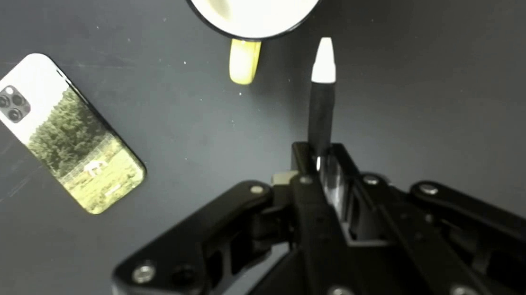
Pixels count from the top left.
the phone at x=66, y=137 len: 0.153 m.
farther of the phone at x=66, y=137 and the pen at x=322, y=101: The phone.
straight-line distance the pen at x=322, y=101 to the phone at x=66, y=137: 0.267 m.
